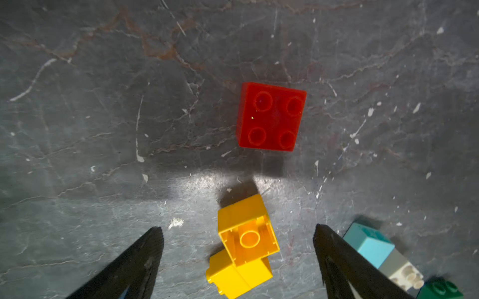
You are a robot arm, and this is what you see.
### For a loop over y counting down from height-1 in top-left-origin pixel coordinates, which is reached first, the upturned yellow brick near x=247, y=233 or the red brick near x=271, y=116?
the upturned yellow brick

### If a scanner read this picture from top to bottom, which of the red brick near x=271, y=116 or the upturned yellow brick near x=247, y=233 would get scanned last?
the upturned yellow brick

